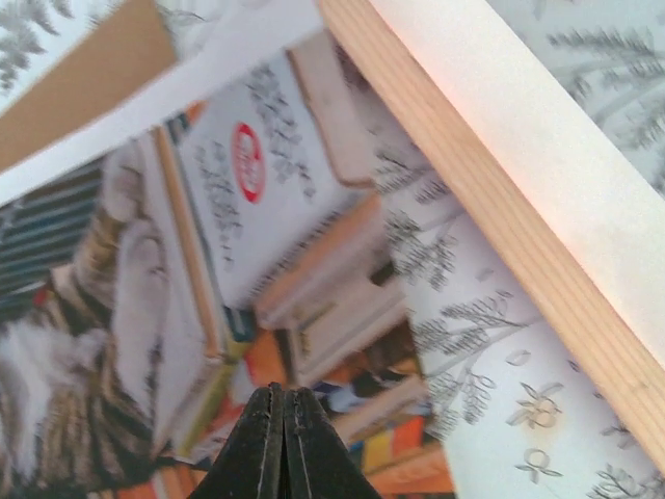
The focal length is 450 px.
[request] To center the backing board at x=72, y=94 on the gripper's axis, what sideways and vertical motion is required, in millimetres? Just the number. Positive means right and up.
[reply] -106, 47
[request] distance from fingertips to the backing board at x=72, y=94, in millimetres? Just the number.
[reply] 201
